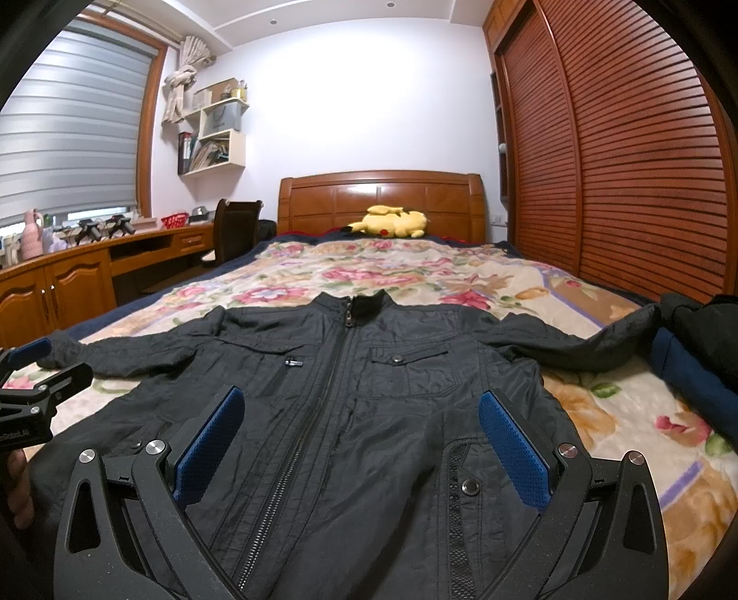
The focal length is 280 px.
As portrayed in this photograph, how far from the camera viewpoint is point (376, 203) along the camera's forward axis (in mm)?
1803

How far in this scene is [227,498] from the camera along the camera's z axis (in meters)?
0.144

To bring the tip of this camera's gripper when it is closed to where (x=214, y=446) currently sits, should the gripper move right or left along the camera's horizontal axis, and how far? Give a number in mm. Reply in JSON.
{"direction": "left", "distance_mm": 51}

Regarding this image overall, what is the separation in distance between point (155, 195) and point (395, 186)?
5.710 feet

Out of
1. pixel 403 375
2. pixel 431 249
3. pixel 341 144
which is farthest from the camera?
pixel 341 144

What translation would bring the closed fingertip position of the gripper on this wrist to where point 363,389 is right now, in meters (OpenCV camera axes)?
(0.001, 0.059, 0.189)

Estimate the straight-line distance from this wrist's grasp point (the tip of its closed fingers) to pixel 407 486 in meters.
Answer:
0.087

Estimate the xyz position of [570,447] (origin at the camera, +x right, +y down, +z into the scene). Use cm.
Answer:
(6.5, 4.4, 6.2)

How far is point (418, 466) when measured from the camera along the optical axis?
6.94 inches

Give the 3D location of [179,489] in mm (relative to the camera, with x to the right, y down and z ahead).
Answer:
(-49, 49, 53)

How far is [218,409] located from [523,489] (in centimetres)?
10.6

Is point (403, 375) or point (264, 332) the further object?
point (264, 332)

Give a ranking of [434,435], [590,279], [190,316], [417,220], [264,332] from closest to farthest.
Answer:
1. [434,435]
2. [264,332]
3. [190,316]
4. [590,279]
5. [417,220]

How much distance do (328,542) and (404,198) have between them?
188.8 centimetres

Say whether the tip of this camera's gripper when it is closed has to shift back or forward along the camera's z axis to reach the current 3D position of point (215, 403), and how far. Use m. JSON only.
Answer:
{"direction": "back", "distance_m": 0.039}

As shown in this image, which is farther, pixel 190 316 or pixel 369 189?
pixel 369 189

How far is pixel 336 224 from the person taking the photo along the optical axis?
1.848 metres

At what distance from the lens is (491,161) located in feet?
5.529

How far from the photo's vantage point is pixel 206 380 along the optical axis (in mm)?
316

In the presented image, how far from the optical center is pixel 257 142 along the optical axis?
1.846m

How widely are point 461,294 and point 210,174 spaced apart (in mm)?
2190

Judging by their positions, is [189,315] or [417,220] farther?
[417,220]

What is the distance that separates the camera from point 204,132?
1661 millimetres

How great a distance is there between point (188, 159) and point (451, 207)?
2028mm

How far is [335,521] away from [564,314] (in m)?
0.561

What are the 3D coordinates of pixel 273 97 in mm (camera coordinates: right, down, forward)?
(-696, -1652, 1716)

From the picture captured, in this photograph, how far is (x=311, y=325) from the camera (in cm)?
50.1
